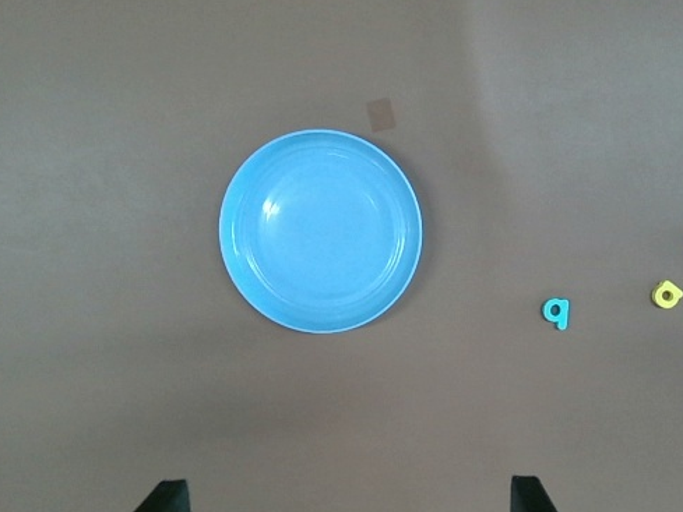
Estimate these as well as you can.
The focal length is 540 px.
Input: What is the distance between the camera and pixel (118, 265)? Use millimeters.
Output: 582
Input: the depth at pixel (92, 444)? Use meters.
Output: 0.604
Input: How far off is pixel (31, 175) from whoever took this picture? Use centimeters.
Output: 58.4
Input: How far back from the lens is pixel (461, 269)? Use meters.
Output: 0.541
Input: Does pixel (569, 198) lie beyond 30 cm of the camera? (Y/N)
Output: Y
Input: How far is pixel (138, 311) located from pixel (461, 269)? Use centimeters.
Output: 33.9
